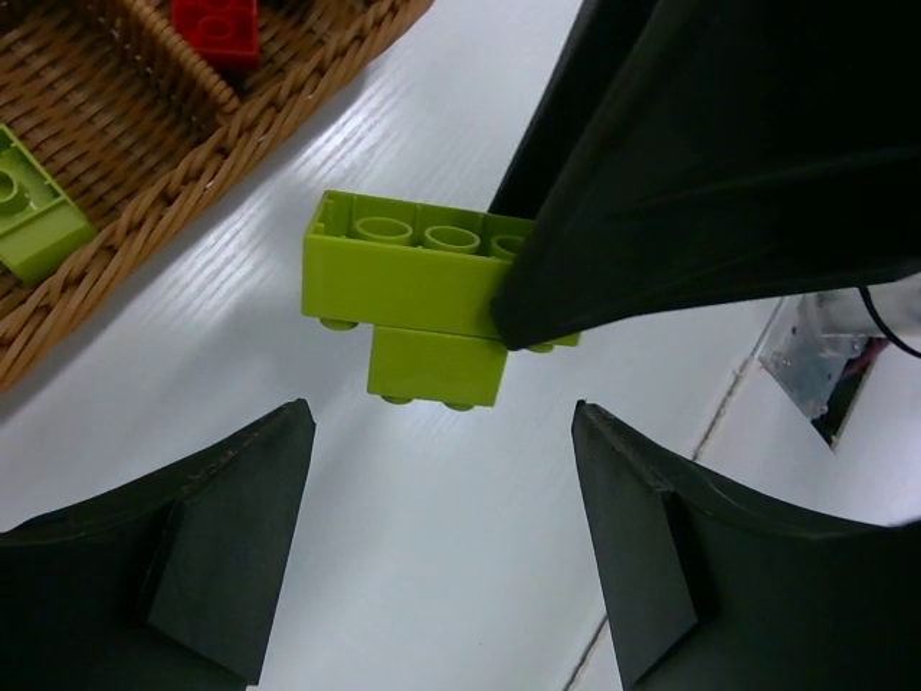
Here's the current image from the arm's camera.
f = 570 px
<question>If someone looks at a mirrored copy of this photo, which side, left or right, should they search for the wicker tray near column 146, row 136? Format: JSON</question>
<answer>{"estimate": "right"}</answer>
<question>Is the strip of image to the left of the one-stud lime brick near column 43, row 226 narrower than the strip to its right? Format: JSON</question>
<answer>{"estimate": "yes"}</answer>
